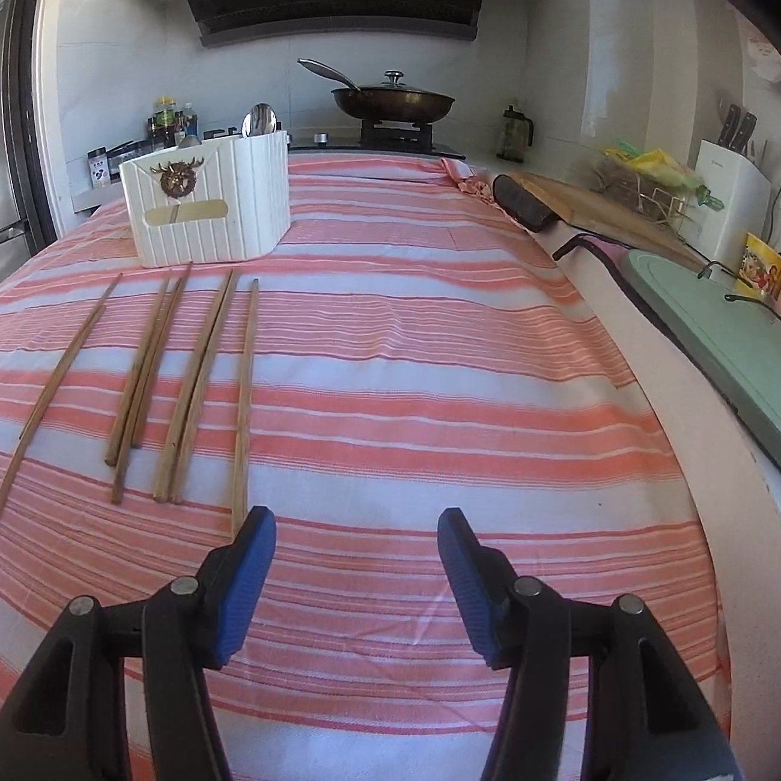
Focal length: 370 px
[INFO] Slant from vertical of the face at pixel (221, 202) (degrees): 1 degree
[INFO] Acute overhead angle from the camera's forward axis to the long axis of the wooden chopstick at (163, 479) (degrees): 13 degrees
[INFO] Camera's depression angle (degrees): 43 degrees
